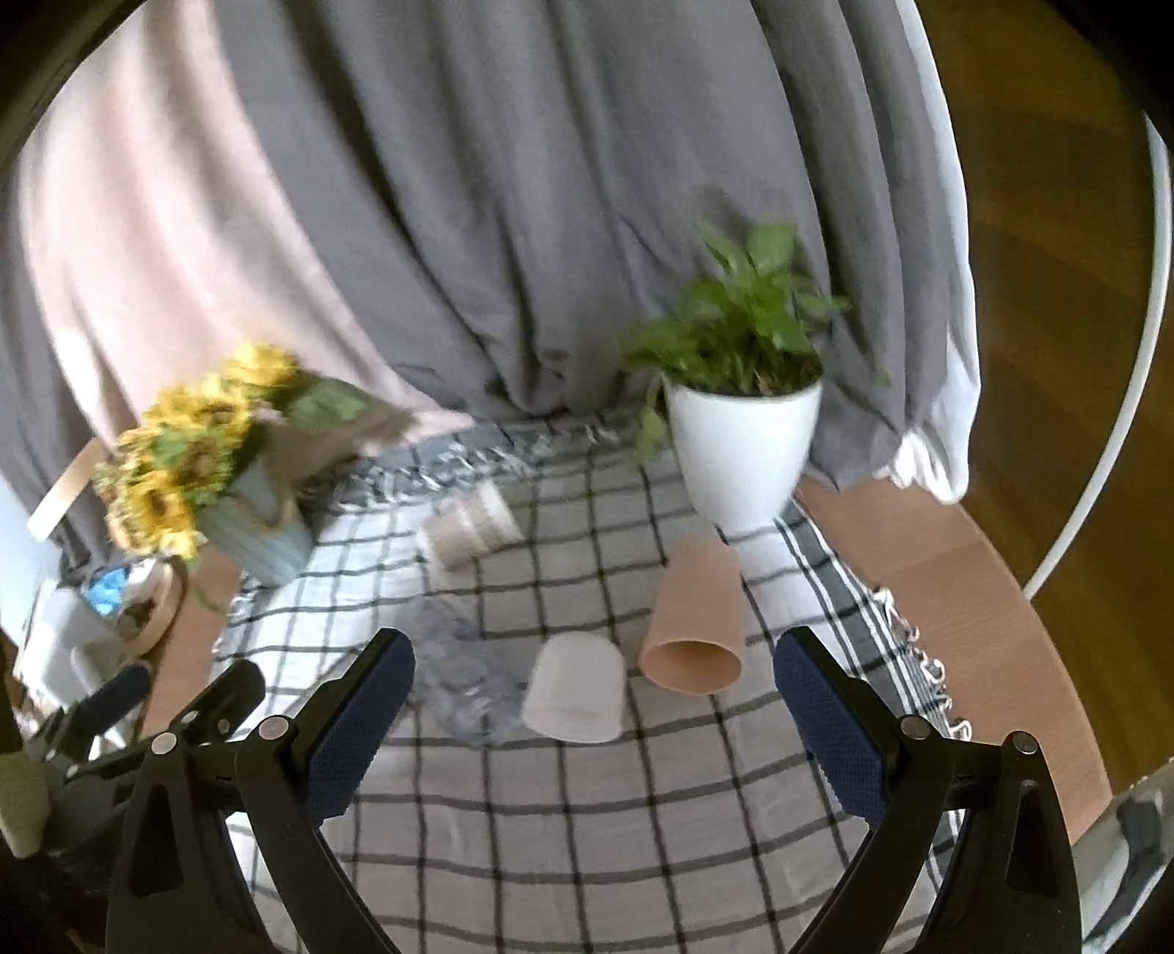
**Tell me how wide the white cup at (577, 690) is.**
Approx. 6.5 cm

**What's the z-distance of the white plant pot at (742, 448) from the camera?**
Approx. 35.0 cm

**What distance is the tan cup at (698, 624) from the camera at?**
Approx. 28.4 cm

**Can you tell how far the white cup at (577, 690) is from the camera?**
Approx. 27.0 cm

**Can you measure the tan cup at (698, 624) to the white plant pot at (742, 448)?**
Approx. 15.0 cm

